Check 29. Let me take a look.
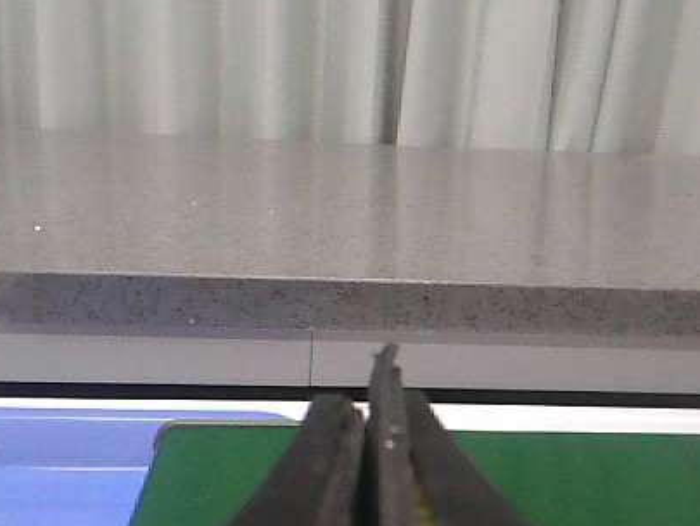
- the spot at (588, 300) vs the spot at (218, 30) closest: the spot at (588, 300)
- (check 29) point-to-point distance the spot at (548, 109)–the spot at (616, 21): 14 cm
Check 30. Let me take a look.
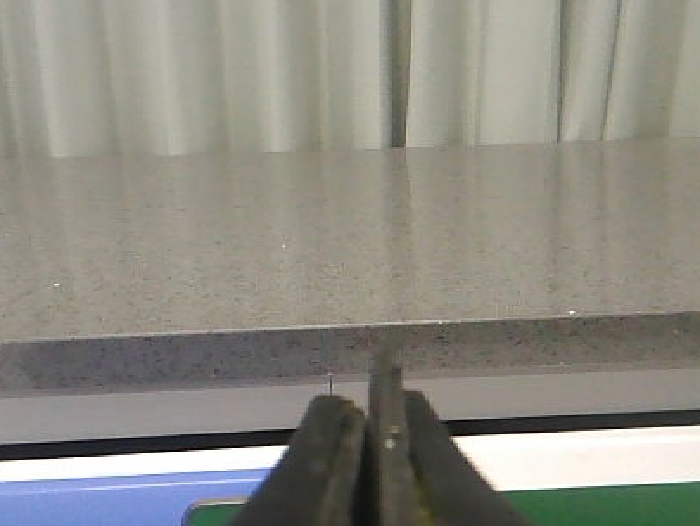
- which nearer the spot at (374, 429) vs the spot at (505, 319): the spot at (374, 429)
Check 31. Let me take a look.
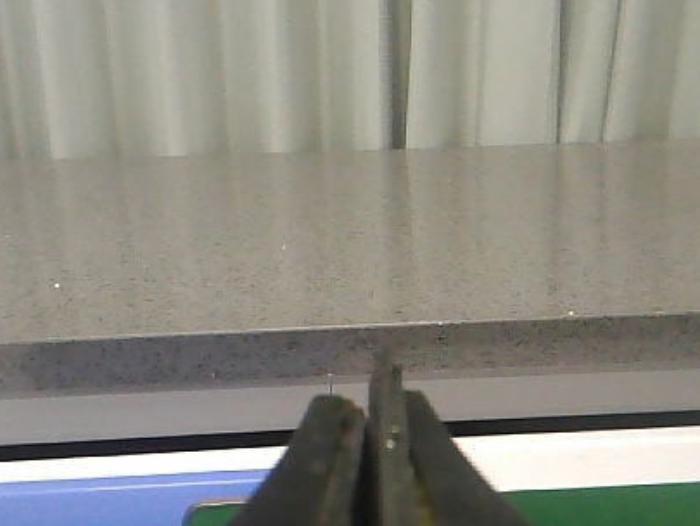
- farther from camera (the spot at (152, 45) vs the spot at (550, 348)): the spot at (152, 45)
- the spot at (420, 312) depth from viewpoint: 60 cm
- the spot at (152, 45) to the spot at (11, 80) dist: 19 cm
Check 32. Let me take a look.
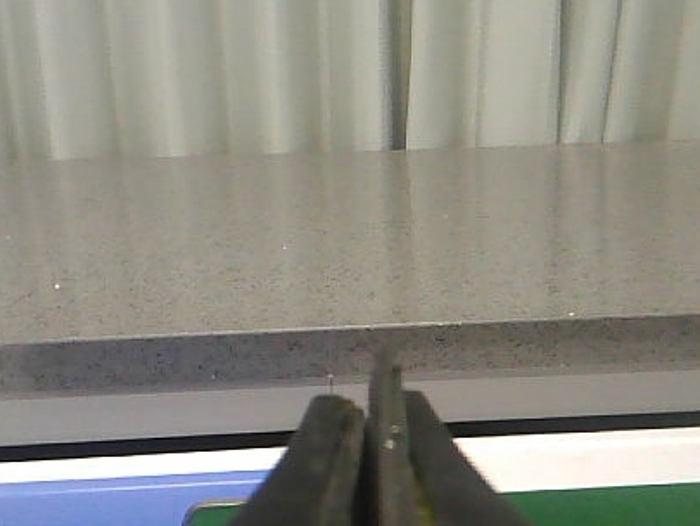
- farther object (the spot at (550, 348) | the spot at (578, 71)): the spot at (578, 71)
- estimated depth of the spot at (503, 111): 117 cm
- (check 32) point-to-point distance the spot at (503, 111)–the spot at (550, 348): 64 cm
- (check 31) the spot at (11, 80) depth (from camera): 112 cm
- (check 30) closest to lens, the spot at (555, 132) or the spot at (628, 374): the spot at (628, 374)
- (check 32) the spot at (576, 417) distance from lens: 63 cm
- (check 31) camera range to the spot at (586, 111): 118 cm
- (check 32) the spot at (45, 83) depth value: 110 cm
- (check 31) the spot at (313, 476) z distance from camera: 9 cm
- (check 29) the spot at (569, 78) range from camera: 117 cm
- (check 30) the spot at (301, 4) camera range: 111 cm
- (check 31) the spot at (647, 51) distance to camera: 117 cm
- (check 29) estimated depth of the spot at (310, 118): 117 cm
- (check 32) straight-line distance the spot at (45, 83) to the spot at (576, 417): 81 cm
